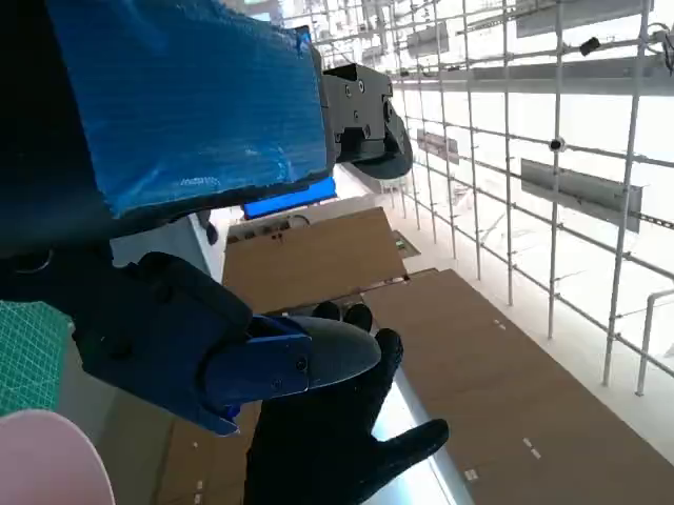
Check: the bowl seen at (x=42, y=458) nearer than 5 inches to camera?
No.

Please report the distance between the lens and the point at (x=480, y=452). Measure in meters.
I'd say 1.897 meters.

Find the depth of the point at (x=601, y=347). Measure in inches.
Maybe 104.3 inches.

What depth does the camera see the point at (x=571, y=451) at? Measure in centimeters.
That's 183.5 centimeters.

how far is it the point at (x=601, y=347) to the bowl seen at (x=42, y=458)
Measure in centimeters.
Around 307.3 centimeters.

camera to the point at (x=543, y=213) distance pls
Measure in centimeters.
It's 311.0 centimeters away.

